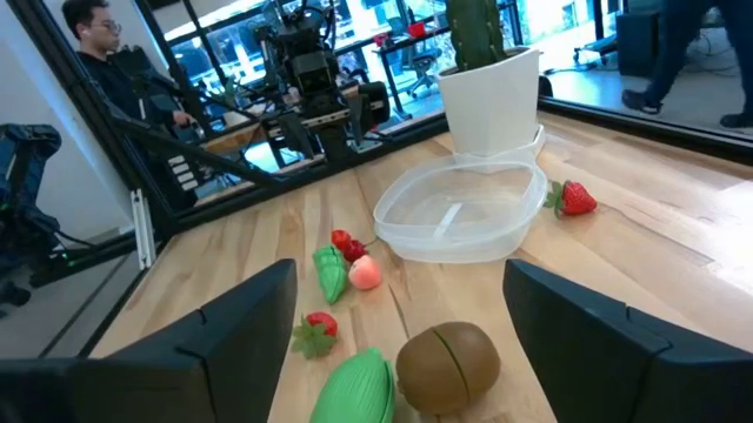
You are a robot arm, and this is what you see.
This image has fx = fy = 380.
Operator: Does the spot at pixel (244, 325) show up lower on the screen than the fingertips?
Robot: yes
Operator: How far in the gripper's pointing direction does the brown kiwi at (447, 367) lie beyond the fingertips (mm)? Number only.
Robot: 77
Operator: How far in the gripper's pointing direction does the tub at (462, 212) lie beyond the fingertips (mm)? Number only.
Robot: 323
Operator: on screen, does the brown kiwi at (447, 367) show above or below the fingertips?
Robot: below
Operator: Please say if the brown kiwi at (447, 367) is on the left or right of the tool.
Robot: right
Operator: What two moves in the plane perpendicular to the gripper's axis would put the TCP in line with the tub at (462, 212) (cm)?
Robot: right by 9.2, then down by 10.1
